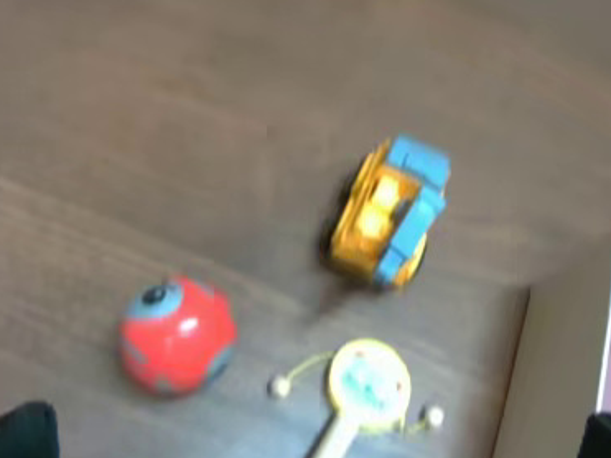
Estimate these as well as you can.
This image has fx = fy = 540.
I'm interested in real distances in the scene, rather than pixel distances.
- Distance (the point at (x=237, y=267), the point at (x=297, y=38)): 23.0 centimetres
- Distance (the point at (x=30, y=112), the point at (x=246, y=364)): 22.3 centimetres
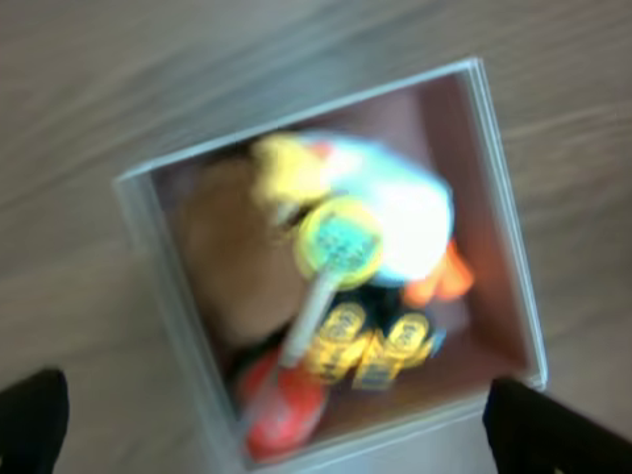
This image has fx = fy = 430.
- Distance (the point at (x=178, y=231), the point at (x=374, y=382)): 16.4 centimetres
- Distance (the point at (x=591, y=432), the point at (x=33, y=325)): 35.3 centimetres
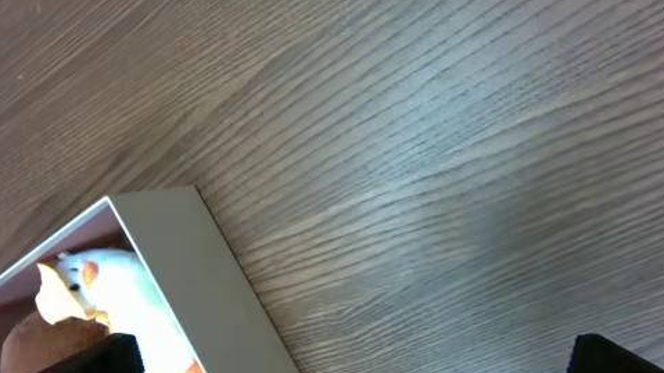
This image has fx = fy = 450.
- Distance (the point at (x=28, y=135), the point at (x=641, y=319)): 51.5 centimetres
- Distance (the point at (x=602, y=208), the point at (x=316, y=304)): 20.9 centimetres
